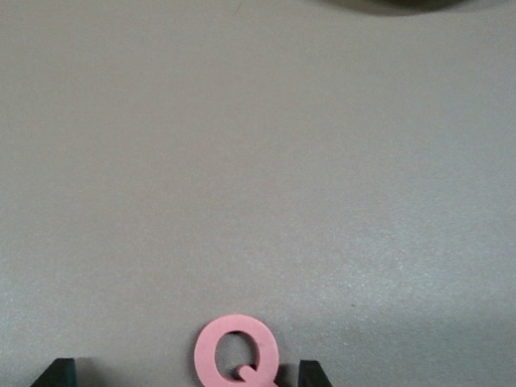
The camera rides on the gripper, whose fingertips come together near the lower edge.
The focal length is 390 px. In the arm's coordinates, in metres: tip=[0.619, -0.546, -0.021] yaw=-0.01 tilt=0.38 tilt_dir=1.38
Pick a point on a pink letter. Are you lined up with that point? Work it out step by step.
Pink letter: at (257, 384)
Where the gripper would land: (188, 379)
Offset right in the image ≈ 0.025 m
Offset up in the image ≈ -0.001 m
Image right, in the arm's axes = (cos(yaw), sin(yaw)) = (cos(-0.01), sin(-0.01)) = (1.000, -0.010)
Image up, in the arm's axes = (-sin(yaw), cos(yaw)) = (0.010, 1.000)
Move = offset right * image right + offset up * image up = 0.025 * (1.000, -0.010) + (-0.001) * (0.010, 1.000) = (0.025, -0.001) m
New position = tip + move = (0.619, -0.546) + (0.025, -0.001) = (0.644, -0.547) m
Length of the move = sqrt(0.025^2 + (-0.001)^2) = 0.025 m
Lined up (within 0.02 m)? 0.025 >= 0.02, so no
